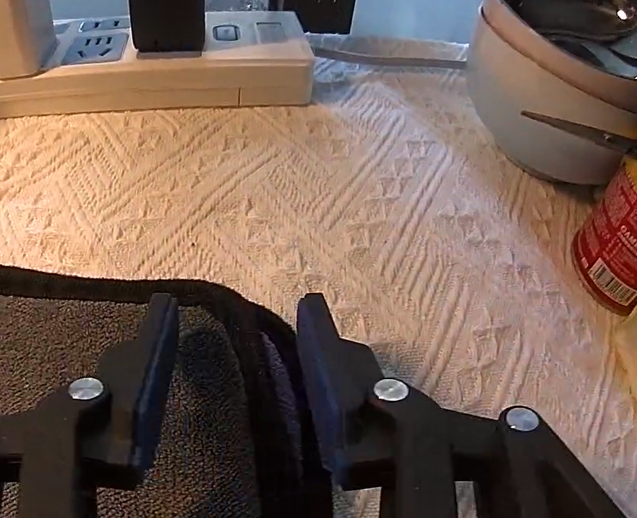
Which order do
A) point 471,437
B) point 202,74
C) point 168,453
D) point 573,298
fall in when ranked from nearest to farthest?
1. point 471,437
2. point 168,453
3. point 573,298
4. point 202,74

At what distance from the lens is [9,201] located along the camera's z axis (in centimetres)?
15.7

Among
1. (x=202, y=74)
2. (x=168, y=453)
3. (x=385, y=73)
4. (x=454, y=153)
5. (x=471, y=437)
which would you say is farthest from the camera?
(x=385, y=73)

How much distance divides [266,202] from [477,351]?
102 millimetres

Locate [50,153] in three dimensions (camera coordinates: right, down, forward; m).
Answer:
(-0.123, -0.046, 0.177)

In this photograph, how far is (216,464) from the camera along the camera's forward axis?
11.0 cm

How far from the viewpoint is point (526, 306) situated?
0.555 ft

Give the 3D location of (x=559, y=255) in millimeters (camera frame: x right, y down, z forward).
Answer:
(114, 3, 188)

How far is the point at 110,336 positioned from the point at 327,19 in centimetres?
33.4

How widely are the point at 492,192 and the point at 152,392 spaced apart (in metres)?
0.181

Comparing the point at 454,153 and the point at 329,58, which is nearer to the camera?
the point at 454,153

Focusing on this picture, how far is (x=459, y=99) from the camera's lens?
255mm

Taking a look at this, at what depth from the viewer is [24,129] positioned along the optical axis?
0.604 ft

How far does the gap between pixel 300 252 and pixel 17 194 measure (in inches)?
4.92

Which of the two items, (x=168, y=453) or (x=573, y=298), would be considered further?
(x=573, y=298)

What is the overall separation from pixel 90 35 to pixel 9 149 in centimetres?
8.3

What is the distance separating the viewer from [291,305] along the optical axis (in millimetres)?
155

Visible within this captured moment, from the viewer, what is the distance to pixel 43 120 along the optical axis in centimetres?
19.0

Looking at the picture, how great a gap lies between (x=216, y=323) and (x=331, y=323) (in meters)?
0.043

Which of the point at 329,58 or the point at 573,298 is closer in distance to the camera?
the point at 573,298

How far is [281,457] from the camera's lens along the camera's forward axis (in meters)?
0.115

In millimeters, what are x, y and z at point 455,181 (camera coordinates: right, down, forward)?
(67, -35, 208)

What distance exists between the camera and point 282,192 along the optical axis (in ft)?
0.613
